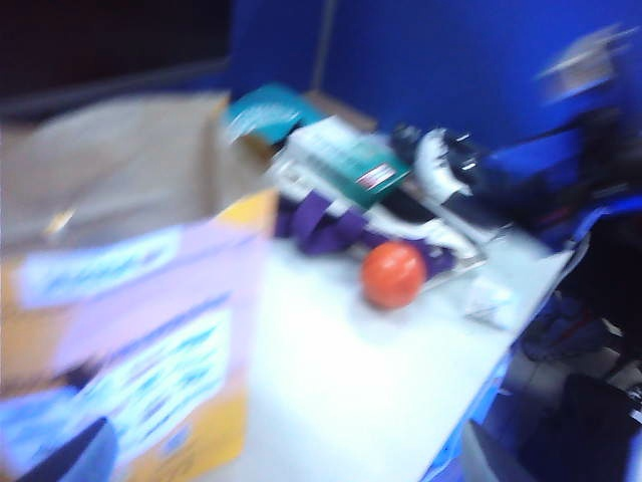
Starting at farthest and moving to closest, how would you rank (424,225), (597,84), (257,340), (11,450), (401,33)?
(401,33), (424,225), (257,340), (597,84), (11,450)

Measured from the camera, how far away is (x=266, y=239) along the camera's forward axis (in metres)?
0.227

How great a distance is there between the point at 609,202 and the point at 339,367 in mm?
291

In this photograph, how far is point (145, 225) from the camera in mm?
290

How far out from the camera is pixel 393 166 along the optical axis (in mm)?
639

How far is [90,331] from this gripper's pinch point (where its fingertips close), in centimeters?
13.3

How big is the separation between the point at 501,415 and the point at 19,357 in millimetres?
1302

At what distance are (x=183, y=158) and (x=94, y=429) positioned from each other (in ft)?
0.710

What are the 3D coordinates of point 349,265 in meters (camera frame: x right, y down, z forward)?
(0.027, 0.031, 0.607)

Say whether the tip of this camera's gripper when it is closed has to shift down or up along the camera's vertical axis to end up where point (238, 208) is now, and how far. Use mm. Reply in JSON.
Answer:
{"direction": "up", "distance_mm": 53}

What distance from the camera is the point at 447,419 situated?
1.489 ft

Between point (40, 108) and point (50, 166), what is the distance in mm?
241

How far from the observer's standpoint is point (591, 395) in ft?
3.370

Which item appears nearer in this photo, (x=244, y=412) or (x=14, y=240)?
(x=14, y=240)

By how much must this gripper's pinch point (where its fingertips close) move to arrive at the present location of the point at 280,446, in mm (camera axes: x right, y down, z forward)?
(-34, 141, 307)

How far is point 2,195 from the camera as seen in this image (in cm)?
23.5

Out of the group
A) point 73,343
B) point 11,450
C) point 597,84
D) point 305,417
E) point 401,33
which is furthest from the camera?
point 401,33

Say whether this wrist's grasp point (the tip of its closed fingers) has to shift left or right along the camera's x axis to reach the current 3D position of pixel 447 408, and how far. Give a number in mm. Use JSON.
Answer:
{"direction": "right", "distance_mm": 129}

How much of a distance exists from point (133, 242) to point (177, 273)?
3.3 cm

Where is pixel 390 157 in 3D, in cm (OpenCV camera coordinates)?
(8.9, -12.3, 65.8)

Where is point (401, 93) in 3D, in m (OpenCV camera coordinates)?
(0.137, -0.282, 0.866)

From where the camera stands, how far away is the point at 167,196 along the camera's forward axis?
11.52 inches

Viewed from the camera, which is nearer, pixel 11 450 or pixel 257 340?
pixel 11 450

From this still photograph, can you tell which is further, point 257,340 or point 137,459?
point 257,340

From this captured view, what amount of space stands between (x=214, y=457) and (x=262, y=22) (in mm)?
682

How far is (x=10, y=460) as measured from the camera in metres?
0.224

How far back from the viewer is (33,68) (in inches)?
16.13
